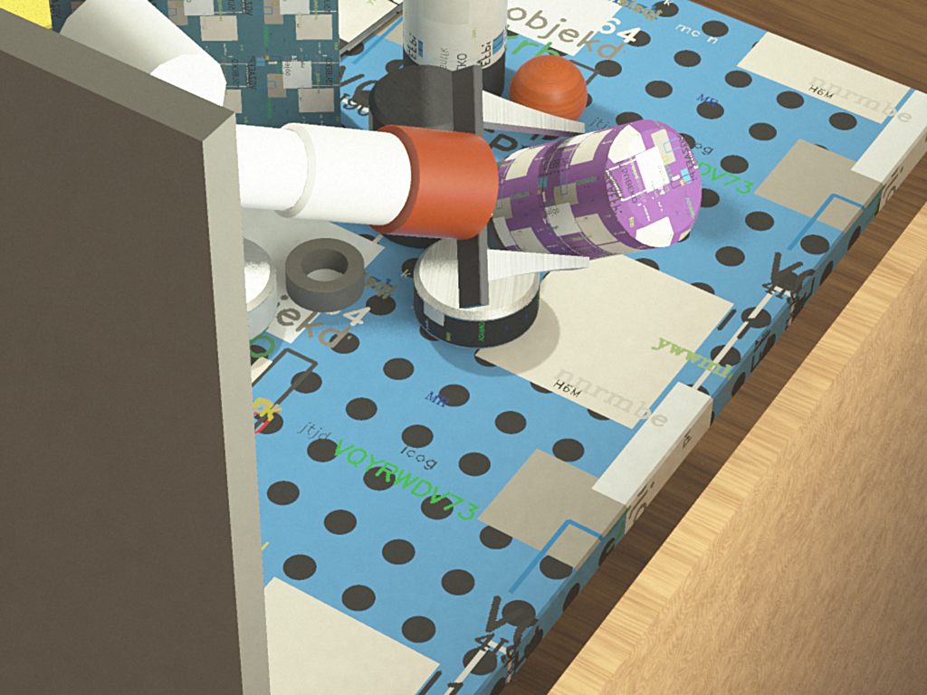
The photo places the can located at (474, 323) at a depth of 1.65 m.
The distance between the lens and the jar located at (597, 194) is 1.34 m.
The straight-line distance between the can located at (474, 323) and point (725, 197) is 0.24 m.
Along the camera's viewing axis, point (71, 31) is 1.11 m out.
Looking through the camera, the ball located at (550, 87) is about 1.78 m away.
